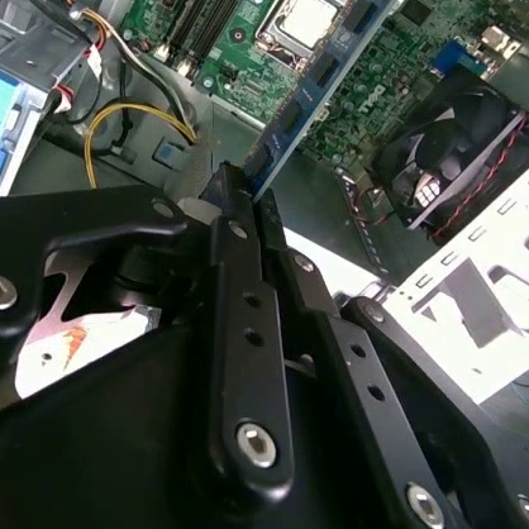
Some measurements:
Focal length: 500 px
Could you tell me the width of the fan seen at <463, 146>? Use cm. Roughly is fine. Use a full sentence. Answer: A grasp on the fan seen at <463, 146> requires a jaw opening of about 9 centimetres.
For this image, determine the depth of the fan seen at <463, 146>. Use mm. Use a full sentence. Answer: The fan seen at <463, 146> sits 304 millimetres from the camera.
